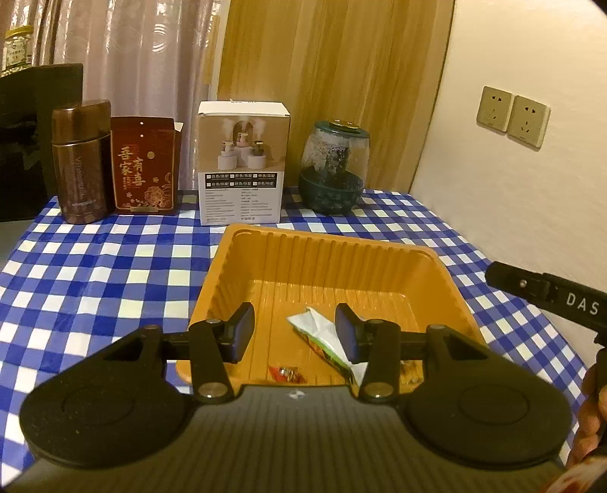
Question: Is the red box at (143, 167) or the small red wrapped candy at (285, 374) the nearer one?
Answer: Out of the red box at (143, 167) and the small red wrapped candy at (285, 374), closest to the camera is the small red wrapped candy.

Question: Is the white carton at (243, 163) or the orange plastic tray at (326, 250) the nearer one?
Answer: Out of the white carton at (243, 163) and the orange plastic tray at (326, 250), closest to the camera is the orange plastic tray.

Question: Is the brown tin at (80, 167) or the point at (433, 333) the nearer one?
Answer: Out of the brown tin at (80, 167) and the point at (433, 333), closest to the camera is the point at (433, 333).

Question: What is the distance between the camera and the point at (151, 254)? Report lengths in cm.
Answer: In this image, the depth of the point at (151, 254) is roughly 35.7 cm.

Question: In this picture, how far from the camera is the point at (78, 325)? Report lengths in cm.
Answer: Seen from the camera, the point at (78, 325) lies at a depth of 23.0 cm.

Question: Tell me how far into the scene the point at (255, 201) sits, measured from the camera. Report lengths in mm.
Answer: Along the camera's viewing axis, the point at (255, 201) is 446 mm out.

